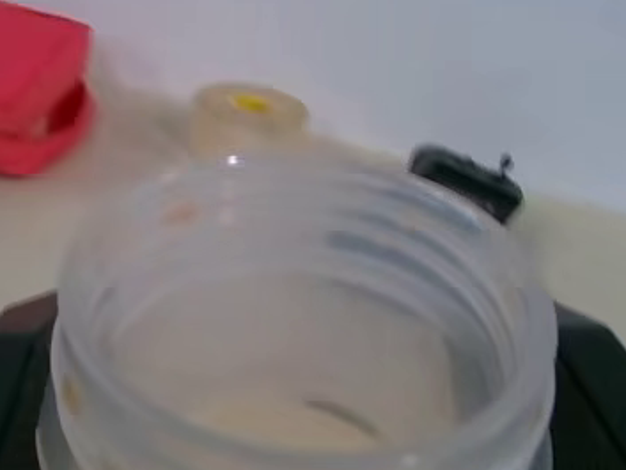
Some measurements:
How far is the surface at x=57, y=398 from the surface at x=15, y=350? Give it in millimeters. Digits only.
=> 7
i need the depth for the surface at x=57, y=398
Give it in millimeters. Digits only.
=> 65
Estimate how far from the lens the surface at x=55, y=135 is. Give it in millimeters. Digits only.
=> 513
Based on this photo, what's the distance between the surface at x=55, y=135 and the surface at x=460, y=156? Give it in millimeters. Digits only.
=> 336
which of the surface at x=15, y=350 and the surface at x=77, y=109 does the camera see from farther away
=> surface at x=77, y=109
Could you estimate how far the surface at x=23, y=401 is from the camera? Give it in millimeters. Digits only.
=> 62
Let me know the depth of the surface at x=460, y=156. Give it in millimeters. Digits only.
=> 621
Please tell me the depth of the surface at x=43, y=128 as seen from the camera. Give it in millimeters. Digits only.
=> 502
